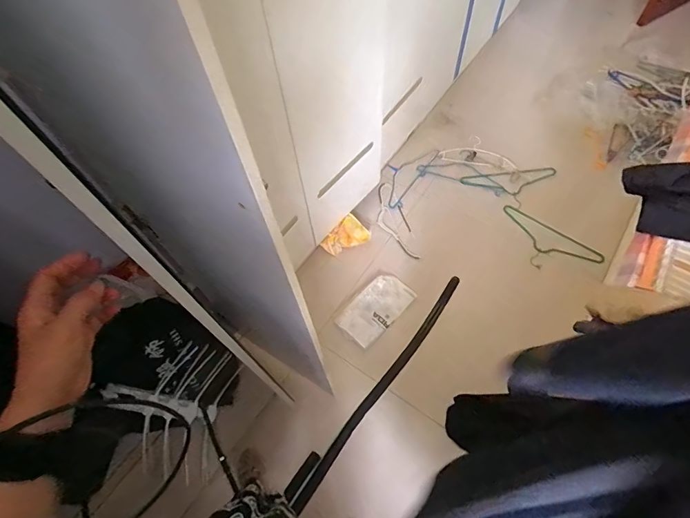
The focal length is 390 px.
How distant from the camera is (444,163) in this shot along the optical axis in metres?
1.830

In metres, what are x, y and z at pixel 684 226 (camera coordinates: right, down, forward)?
(0.878, -0.085, 1.015)

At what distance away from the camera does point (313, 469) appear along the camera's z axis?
1.236 metres

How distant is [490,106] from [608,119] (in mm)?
571

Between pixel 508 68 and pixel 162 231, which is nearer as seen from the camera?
pixel 162 231

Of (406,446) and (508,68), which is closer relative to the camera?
(406,446)

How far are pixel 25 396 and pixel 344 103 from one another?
1110 mm

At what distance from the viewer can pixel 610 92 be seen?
202.3 cm

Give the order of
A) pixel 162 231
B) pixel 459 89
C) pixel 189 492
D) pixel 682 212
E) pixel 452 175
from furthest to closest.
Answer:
pixel 459 89 → pixel 452 175 → pixel 189 492 → pixel 682 212 → pixel 162 231

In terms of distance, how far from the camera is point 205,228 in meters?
0.846

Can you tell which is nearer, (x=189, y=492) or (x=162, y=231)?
(x=162, y=231)

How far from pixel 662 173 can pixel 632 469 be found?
954mm

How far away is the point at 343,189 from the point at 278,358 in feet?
2.138

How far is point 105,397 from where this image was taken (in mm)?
1147

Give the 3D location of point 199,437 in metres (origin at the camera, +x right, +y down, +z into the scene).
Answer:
(-0.468, 0.571, 1.258)

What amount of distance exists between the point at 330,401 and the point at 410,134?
1294 millimetres

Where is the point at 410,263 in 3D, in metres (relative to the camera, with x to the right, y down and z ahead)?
(0.264, 0.018, 1.590)

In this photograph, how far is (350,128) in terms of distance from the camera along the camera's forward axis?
130.7 centimetres

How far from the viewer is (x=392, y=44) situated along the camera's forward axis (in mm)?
1317

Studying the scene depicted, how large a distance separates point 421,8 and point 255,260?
3.712ft

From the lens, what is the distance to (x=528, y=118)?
208.3cm

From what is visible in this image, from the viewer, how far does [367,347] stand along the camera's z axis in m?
1.404

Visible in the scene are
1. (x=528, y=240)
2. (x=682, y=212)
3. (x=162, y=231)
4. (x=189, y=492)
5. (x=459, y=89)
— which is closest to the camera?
(x=162, y=231)
